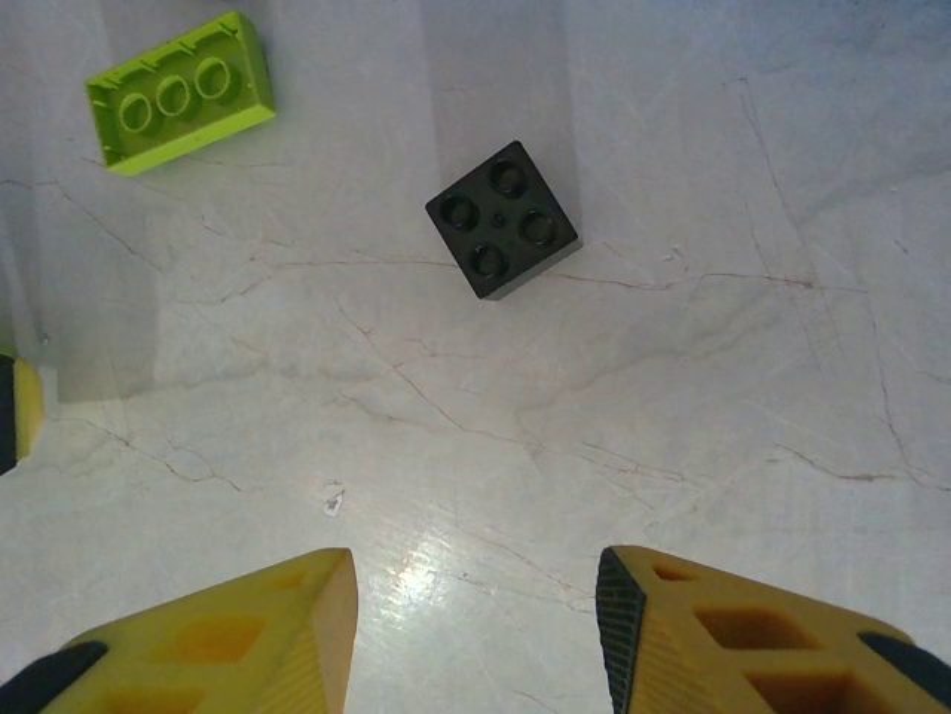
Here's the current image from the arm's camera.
1. Next target the black cube-like brick seen at (x=504, y=219): what gripper-frame move gets the fingertips there? (in cm)
0.8 to the right / 3.7 up / 8.9 forward
